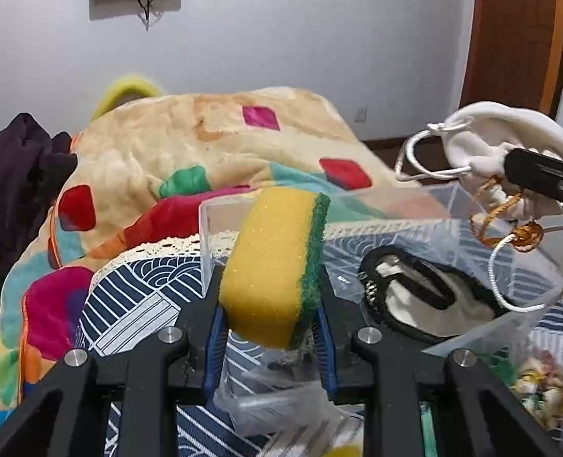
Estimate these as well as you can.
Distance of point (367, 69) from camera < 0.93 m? nope
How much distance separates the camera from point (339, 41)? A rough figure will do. 1.5 m
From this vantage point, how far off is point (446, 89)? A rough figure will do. 1.9 m
